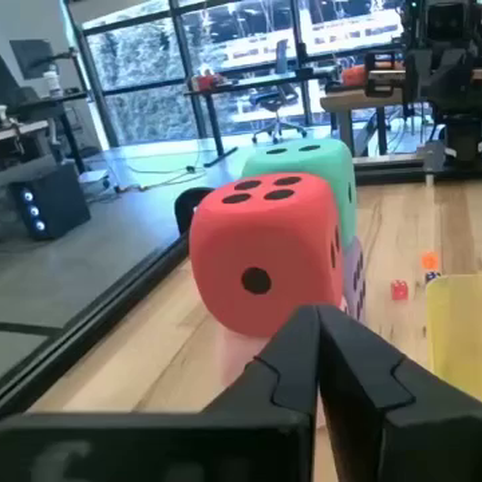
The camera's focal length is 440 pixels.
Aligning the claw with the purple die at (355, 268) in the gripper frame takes 2.0in to the right and 3.3in down.
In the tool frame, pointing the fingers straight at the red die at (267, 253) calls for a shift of 0.7in to the left and 1.1in down.
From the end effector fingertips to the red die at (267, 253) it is 5.0in.
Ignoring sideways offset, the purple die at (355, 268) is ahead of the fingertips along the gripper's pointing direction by 9.2in.
